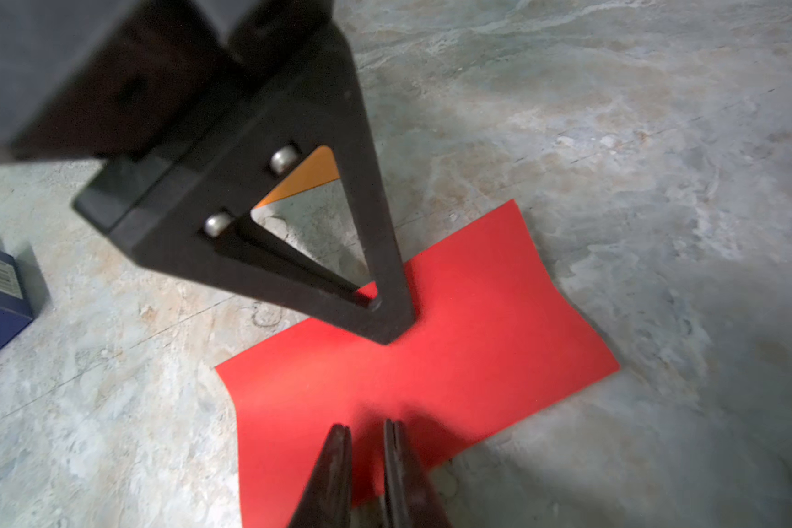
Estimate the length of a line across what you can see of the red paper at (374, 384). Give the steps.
Actual size ≈ 12.1 cm
Opposite edges: (238, 456), (555, 290)
Size in the image = sqrt((555 - 238)^2 + (456 - 290)^2) = 358 px
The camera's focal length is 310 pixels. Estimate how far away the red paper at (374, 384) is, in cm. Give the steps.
Depth = focal length * actual size / size in the image = 310 * 12.1 / 358 = 10.5 cm
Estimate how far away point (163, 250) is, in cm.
6.8
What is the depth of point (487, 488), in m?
0.086
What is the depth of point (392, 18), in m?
0.213
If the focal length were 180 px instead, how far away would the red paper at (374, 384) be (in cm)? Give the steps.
Depth = focal length * actual size / size in the image = 180 * 12.1 / 358 = 6.1 cm
